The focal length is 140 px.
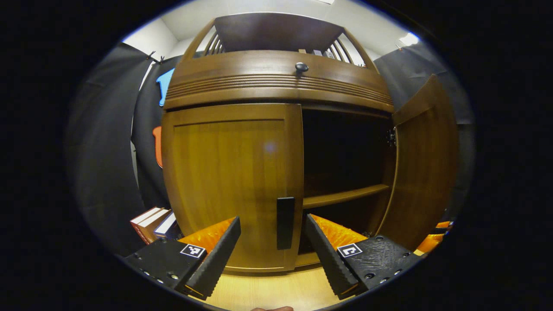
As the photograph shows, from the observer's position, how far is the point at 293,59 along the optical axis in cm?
19.9

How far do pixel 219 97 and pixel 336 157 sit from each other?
20.12 inches

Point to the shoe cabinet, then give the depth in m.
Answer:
(276, 86), 0.198 m

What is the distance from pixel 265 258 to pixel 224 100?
1.282 ft

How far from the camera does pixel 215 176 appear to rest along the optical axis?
0.211 meters

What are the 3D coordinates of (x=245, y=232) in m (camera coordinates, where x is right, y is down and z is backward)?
(-0.061, 0.170, -0.233)

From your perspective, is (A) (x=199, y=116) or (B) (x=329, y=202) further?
(B) (x=329, y=202)

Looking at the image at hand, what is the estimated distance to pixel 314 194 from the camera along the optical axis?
0.296 meters

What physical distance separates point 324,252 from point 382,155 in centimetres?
35.0

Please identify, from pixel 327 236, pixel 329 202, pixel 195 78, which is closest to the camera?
pixel 327 236

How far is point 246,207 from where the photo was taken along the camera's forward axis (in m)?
0.226

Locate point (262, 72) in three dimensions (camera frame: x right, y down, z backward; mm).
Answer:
(-24, -164, -194)

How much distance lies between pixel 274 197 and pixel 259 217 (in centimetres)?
5.7

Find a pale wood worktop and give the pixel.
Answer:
[268, 289]

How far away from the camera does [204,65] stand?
0.585ft

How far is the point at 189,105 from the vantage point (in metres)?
0.180

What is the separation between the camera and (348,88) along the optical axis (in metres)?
0.216

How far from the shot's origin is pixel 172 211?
332 millimetres

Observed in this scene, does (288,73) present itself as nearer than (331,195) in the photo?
Yes
